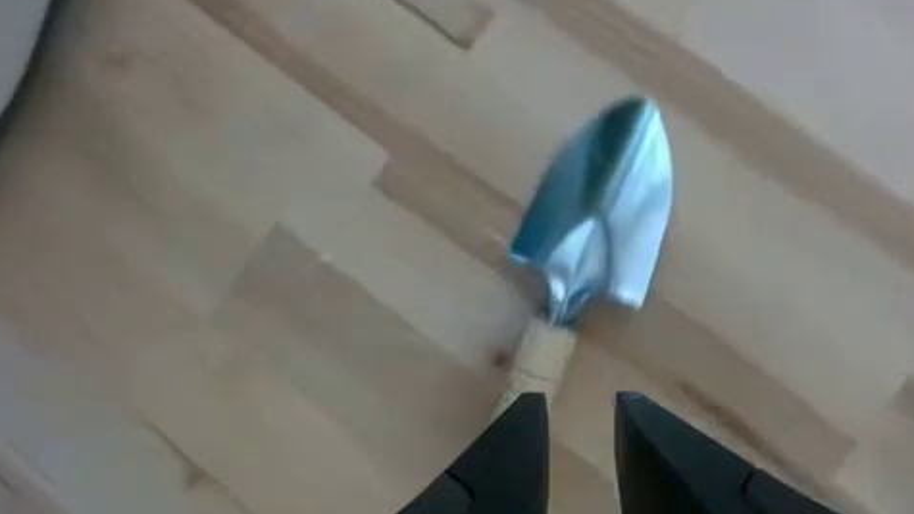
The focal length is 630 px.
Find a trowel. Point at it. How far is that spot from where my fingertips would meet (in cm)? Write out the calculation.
Where the fingertips would meet: pixel (594, 425), depth ≈ 10.9 cm
Trowel: pixel (589, 235), depth ≈ 20.9 cm
Ahead = object depth − fingertip depth = 20.9 − 10.9 = 10.0 cm
Right of the fingertips ≈ 0.8 cm
Down from the fingertips ≈ -4.6 cm
Total distance = √(ahead² + right² + down²) = √(10.0² + 0.8² + (-4.6)²) = 11.0 cm
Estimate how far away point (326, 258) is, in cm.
22.2
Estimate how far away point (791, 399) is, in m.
0.206
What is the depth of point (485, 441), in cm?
8.4
